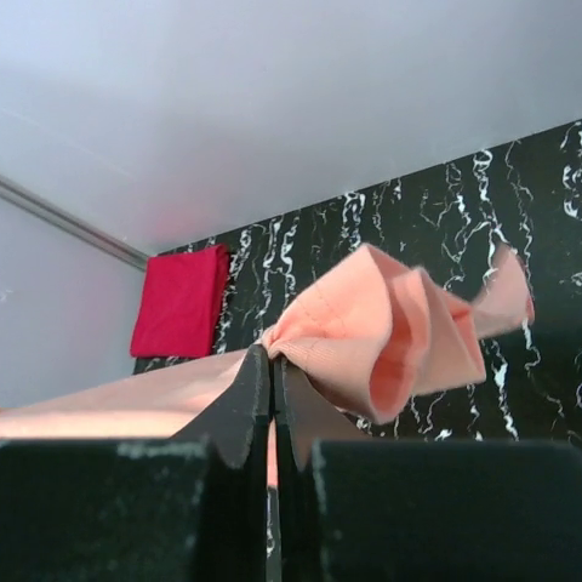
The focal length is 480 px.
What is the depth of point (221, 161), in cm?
78.1
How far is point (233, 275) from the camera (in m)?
0.930
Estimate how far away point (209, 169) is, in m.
0.800
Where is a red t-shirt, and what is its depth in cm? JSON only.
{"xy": [181, 300], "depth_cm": 95.6}
